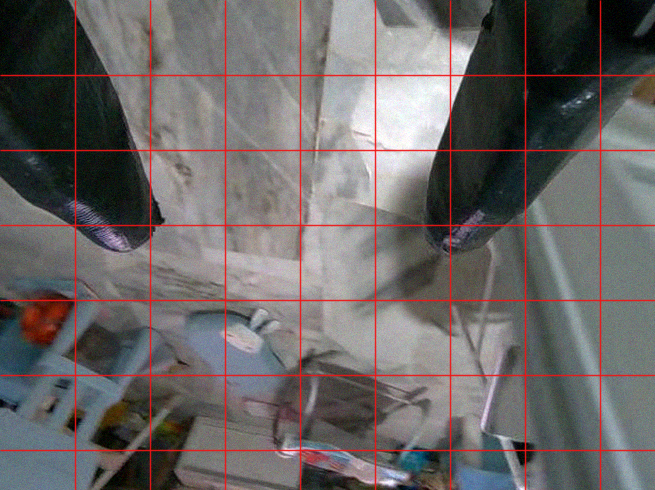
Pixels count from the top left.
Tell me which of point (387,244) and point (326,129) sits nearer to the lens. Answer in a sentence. Looking at point (387,244) and point (326,129), the camera sits closer to point (326,129).
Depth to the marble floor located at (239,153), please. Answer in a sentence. The distance from the camera to the marble floor located at (239,153) is 103 centimeters.
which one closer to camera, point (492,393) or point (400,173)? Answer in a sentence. Point (492,393) and point (400,173) differ in depth, and the closer of them is point (492,393).
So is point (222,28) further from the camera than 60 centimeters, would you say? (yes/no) Yes.
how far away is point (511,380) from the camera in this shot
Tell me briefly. Judging by eye, point (511,380) is 77 centimeters from the camera.
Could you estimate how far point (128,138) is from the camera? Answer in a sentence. From where the picture was taken, point (128,138) is about 9 centimeters away.
